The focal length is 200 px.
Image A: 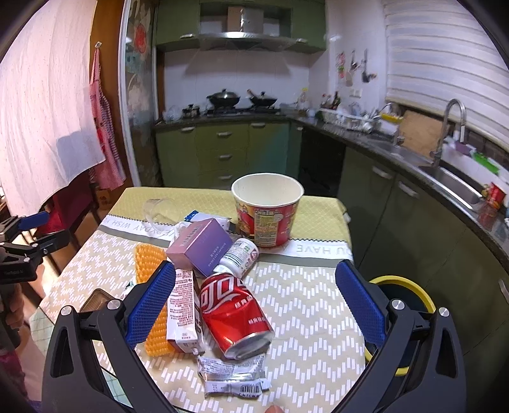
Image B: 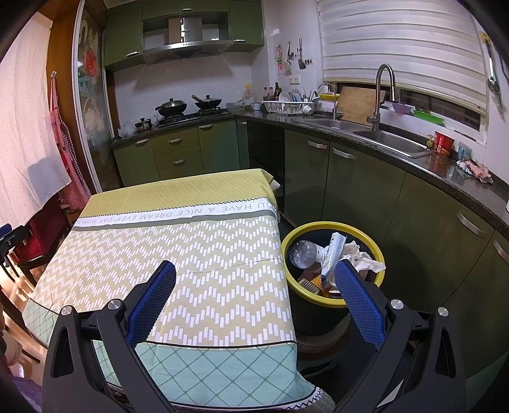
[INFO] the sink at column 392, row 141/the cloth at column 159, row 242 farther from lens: The sink.
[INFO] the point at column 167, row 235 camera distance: 387 mm.
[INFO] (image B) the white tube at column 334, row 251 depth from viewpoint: 363 mm.
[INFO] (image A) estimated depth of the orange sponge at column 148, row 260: 209 mm.
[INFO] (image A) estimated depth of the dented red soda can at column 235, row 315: 198 mm.
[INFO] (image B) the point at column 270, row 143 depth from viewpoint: 1368 mm.
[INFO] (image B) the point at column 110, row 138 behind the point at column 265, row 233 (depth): 1089 mm.
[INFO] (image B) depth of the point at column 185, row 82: 1853 mm.
